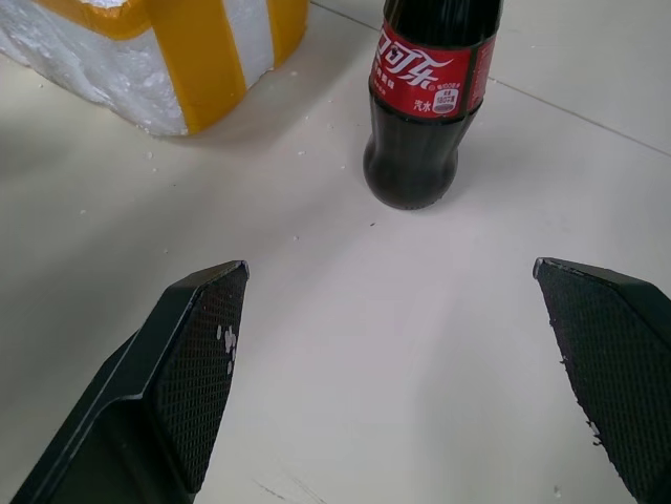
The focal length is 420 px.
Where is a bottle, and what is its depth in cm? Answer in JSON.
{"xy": [430, 74], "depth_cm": 17.1}
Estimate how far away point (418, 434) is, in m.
0.202
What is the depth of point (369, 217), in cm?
26.2
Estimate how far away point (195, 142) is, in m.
0.290
